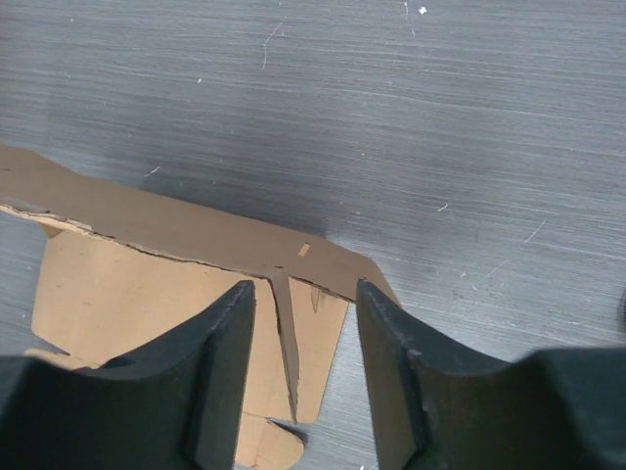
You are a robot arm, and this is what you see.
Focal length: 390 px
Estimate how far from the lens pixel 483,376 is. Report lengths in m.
0.044 m

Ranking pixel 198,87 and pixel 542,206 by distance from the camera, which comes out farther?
pixel 198,87

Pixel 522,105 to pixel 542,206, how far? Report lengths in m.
0.104 m

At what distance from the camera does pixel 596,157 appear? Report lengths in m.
0.373 m

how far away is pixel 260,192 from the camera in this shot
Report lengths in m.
0.441 m

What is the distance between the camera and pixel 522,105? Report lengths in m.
0.385 m

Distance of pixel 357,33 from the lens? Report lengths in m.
0.417 m

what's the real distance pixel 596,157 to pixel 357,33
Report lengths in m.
0.274 m

